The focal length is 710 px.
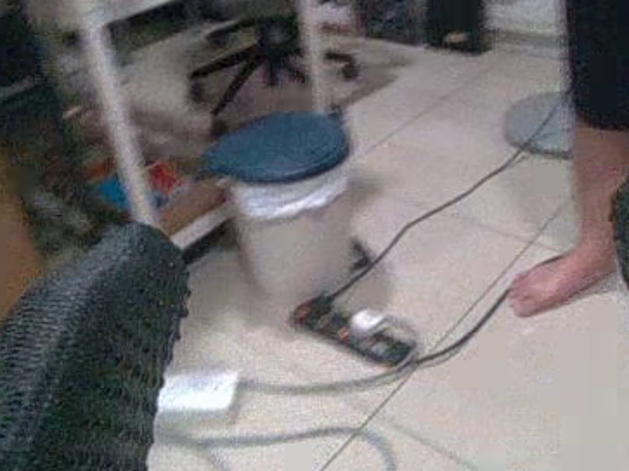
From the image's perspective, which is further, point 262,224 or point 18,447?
point 262,224

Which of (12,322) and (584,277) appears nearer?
(12,322)

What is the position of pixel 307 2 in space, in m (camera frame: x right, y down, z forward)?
(-0.014, -0.506, 1.498)

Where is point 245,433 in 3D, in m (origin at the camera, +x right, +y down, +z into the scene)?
(-0.109, 0.314, 1.145)

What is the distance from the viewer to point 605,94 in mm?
1033

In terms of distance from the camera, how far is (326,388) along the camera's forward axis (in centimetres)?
119.8

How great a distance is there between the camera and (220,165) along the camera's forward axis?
49.08 inches

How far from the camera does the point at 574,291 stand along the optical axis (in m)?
1.29

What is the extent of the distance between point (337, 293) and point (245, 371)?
250 millimetres

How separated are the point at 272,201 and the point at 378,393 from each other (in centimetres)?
37.3

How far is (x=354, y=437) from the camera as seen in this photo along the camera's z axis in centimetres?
111.6

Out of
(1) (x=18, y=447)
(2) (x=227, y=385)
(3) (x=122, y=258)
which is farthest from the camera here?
(2) (x=227, y=385)

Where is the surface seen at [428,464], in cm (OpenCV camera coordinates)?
(17.1, 34.0, 106.1)

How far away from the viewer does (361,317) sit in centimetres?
126.9

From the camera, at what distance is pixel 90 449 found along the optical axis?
7.3cm

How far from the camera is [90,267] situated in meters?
0.08

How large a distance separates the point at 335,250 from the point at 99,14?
58.7 centimetres

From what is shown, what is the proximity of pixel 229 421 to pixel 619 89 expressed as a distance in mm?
801

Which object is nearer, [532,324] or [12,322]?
[12,322]

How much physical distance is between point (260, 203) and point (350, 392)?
35.8cm

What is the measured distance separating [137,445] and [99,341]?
1.8cm

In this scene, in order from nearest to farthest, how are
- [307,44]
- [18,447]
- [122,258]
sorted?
[18,447], [122,258], [307,44]

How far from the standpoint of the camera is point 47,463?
0.215 feet
